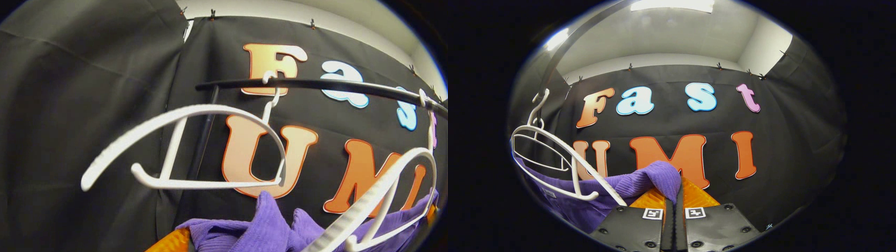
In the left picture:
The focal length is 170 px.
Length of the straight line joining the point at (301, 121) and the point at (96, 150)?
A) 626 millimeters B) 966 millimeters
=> A
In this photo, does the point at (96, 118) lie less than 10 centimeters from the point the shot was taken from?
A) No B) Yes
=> A
